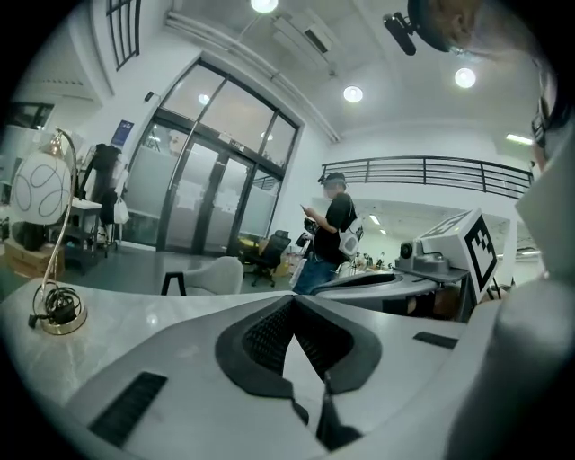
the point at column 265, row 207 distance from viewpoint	3.54 m.
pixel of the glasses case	Glasses case not visible.
